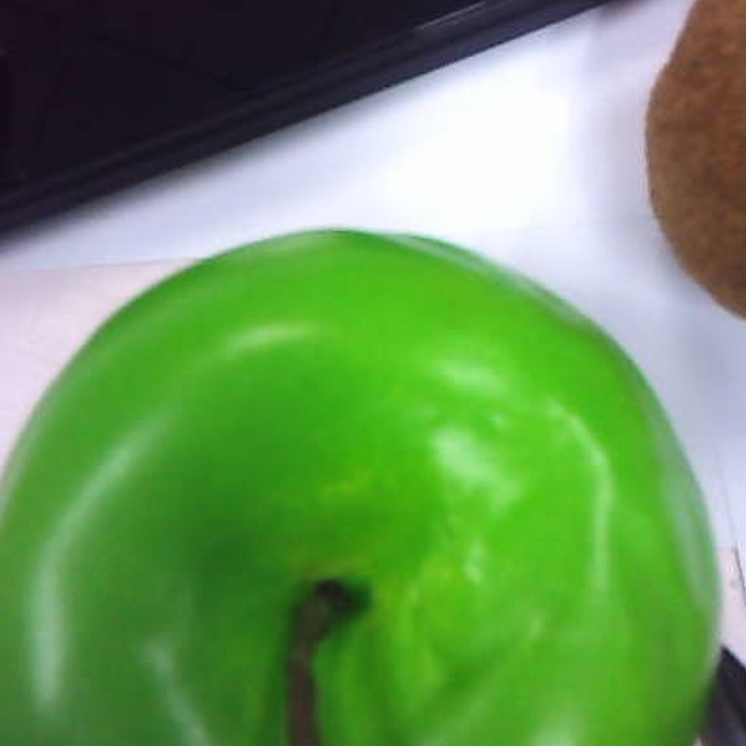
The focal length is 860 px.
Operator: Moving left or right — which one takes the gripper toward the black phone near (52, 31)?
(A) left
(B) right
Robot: A
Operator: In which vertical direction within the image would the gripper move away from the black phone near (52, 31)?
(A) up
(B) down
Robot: B
